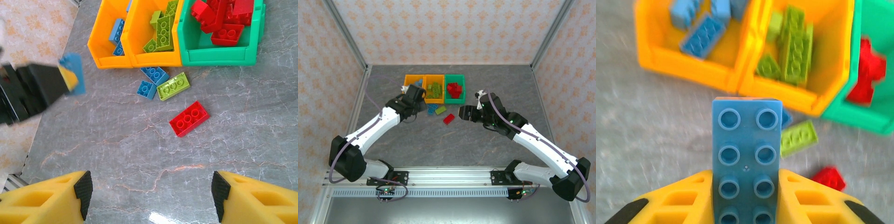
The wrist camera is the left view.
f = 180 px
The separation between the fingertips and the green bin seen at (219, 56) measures 10.3in.
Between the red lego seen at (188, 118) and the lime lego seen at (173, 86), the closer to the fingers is the red lego.
